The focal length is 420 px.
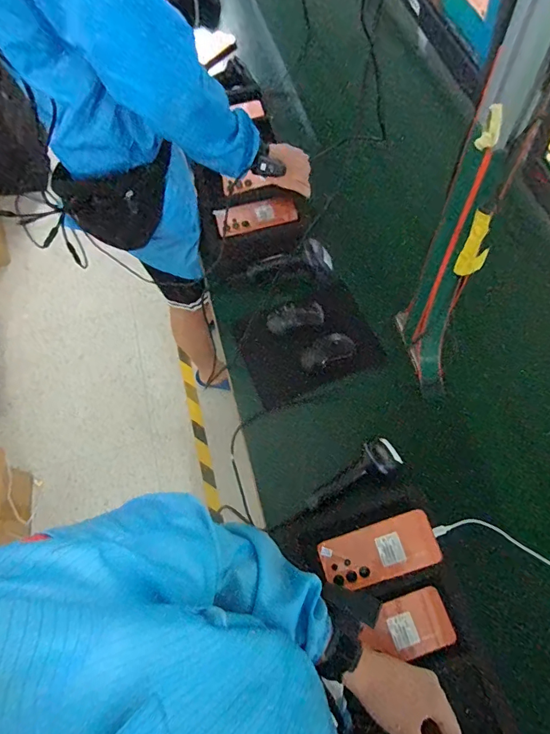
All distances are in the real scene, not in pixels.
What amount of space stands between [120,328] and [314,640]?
1.50 meters

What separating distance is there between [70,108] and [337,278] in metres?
0.49

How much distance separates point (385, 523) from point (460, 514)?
110mm

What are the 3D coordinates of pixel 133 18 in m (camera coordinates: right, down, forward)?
(-0.179, -0.446, 0.600)

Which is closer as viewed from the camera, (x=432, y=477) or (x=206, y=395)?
(x=432, y=477)

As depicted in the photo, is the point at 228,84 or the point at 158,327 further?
the point at 158,327

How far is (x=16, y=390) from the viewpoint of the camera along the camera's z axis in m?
1.59

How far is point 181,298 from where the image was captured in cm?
105.2

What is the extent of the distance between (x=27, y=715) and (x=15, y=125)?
231.5cm

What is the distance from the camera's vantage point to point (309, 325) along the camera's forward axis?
0.81 metres

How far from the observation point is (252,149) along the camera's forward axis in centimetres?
78.7

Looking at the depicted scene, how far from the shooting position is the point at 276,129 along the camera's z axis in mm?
1024

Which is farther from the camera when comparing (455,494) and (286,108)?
(286,108)

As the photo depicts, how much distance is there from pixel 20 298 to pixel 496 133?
1.84 metres

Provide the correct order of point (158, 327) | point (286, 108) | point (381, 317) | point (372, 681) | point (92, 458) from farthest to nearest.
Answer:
point (158, 327) → point (92, 458) → point (286, 108) → point (381, 317) → point (372, 681)

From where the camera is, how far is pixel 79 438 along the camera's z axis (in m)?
1.50

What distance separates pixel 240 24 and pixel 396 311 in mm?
1155

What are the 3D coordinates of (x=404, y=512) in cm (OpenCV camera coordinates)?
(19.5, 21.8, 59.8)

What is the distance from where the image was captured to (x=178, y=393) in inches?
60.38

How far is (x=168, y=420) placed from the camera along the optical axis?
1.50 m

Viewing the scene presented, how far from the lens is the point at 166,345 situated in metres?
1.62

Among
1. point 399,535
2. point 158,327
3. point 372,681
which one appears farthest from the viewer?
point 158,327

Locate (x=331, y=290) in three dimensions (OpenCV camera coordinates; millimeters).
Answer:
(112, -146, 828)
